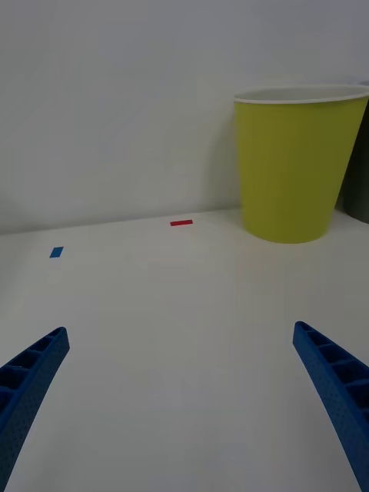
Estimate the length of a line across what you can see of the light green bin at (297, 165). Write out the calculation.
Physical size ≈ 27.9 cm
Edges: (300, 88), (311, 240)
Size in pixels = √((311 − 300)² + (240 − 88)²) = 152 px
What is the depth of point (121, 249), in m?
0.556
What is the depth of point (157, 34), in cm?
49.2
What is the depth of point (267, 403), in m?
0.280
